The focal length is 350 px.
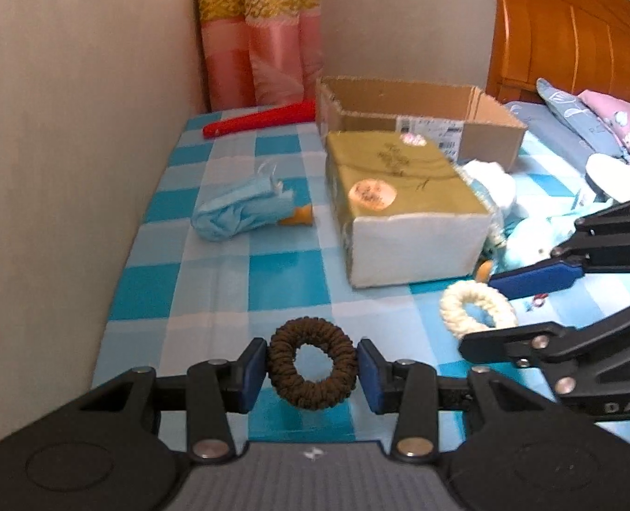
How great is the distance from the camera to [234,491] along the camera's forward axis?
0.046 metres

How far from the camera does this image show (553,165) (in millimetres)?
406

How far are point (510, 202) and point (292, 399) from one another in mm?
252

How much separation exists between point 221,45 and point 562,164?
0.622m

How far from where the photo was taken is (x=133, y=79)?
0.283 m

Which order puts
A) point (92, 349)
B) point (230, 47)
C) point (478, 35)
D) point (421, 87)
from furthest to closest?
point (478, 35), point (230, 47), point (421, 87), point (92, 349)

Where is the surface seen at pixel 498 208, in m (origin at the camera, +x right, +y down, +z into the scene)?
(0.150, -0.039, 0.255)

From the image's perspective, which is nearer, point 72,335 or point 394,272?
point 72,335

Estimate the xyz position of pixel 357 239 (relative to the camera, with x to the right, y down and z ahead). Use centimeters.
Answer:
(2.6, -1.0, 21.0)

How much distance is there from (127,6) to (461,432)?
44.1cm

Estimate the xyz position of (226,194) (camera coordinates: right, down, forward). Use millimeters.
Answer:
(-68, -47, 259)

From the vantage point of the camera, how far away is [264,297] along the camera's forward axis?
0.237 m

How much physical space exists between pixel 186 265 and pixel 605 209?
0.293m

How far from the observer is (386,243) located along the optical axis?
21.4 centimetres

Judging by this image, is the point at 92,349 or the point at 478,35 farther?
the point at 478,35

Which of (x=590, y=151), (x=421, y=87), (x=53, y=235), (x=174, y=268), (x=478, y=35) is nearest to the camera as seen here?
(x=53, y=235)

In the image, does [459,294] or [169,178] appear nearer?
[459,294]

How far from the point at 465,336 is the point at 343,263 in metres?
0.121

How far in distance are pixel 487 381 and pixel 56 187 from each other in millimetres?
239

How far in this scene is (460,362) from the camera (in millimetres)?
193

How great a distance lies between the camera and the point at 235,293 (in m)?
0.240

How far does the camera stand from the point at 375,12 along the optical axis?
964 mm

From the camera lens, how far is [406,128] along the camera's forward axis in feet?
1.049
